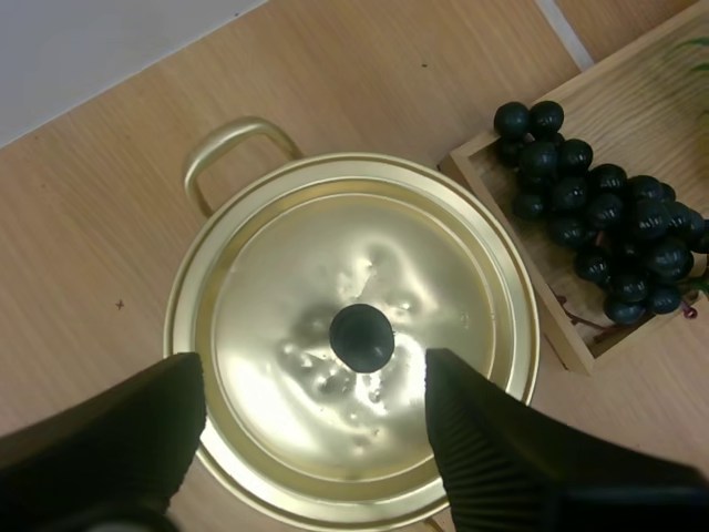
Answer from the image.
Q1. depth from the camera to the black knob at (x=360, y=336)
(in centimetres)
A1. about 17.4 cm

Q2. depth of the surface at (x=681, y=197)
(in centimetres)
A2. about 29.1 cm

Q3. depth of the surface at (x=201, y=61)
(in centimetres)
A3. about 27.3 cm

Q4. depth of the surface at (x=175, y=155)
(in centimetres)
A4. about 26.8 cm

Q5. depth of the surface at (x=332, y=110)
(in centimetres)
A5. about 28.0 cm

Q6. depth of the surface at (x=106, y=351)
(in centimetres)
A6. about 25.7 cm

